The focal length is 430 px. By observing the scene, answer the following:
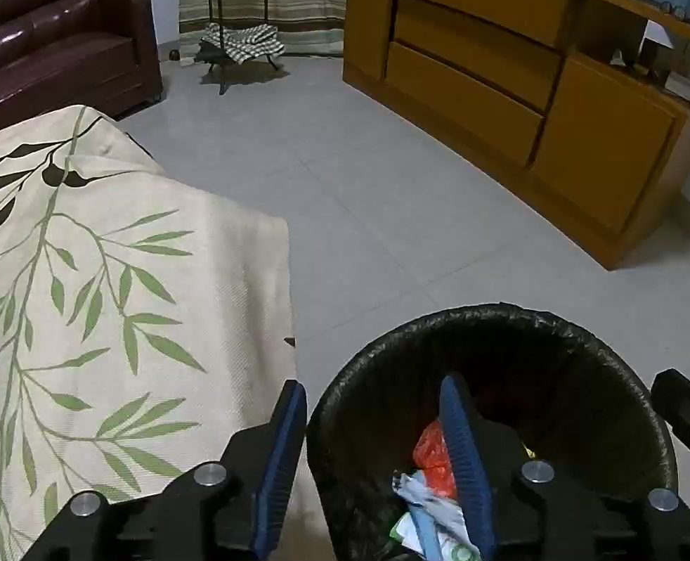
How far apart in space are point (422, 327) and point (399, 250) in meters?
0.779

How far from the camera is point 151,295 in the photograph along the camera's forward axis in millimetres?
164

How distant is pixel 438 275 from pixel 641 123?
2.056 ft

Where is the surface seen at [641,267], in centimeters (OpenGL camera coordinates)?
(87.6, 4.1, -105.8)

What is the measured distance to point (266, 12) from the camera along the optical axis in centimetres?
174.6

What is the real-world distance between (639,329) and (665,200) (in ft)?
1.395

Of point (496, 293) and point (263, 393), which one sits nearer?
point (263, 393)

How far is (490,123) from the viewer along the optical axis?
119.9 cm

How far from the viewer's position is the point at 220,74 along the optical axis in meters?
1.865

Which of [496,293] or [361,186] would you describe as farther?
[361,186]

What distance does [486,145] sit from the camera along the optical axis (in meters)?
1.263

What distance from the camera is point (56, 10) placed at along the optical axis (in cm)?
136.2

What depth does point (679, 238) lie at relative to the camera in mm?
1171

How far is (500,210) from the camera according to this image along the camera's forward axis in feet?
3.940

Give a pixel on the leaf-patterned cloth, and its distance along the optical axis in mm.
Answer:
[142, 262], 177 mm

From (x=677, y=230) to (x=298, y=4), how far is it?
75.63 inches

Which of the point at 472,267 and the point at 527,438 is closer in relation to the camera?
the point at 527,438

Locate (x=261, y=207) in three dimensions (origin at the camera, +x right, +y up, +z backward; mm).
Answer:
(-235, 204, -1175)
